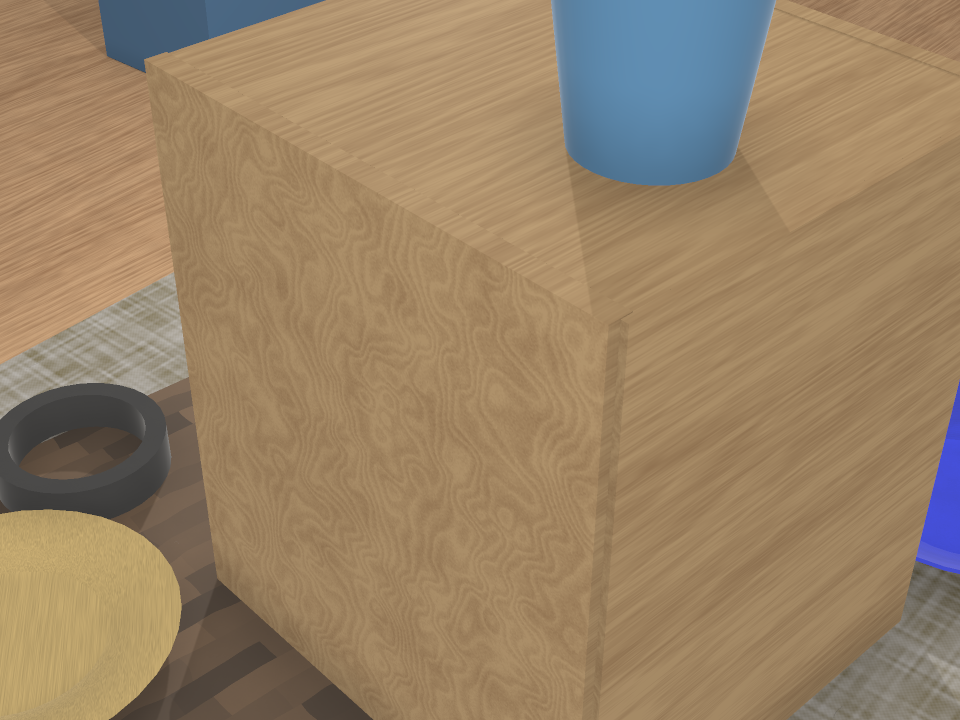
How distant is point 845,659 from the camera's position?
2.360ft

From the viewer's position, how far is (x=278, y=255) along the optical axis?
583 millimetres

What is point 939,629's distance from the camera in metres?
0.748

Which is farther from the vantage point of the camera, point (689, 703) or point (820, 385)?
point (689, 703)

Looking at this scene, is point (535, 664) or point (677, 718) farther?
point (677, 718)

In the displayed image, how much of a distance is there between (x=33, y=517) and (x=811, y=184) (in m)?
0.473

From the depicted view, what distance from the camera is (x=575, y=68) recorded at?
0.504m

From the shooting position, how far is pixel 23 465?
848 mm

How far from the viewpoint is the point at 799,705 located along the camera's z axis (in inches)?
27.67

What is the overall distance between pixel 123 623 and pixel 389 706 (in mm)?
152

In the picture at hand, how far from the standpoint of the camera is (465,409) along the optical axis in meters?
0.527

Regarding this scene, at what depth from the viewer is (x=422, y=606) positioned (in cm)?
61.4

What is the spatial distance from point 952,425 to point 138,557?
1.553 feet

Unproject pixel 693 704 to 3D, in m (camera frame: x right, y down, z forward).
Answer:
(0.089, 0.144, 0.613)

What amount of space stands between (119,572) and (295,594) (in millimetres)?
113

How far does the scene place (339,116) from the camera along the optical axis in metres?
0.561

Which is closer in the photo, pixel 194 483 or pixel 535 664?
pixel 535 664

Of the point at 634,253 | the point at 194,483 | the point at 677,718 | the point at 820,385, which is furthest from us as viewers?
the point at 194,483

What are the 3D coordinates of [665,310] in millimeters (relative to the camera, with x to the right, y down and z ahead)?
(58, -16, 460)

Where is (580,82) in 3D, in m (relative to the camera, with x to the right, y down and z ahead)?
(0.035, -0.096, 0.506)

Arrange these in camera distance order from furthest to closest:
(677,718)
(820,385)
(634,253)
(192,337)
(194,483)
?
(194,483)
(192,337)
(677,718)
(820,385)
(634,253)

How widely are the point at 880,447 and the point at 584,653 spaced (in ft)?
0.588

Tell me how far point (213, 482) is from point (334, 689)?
11.7 centimetres
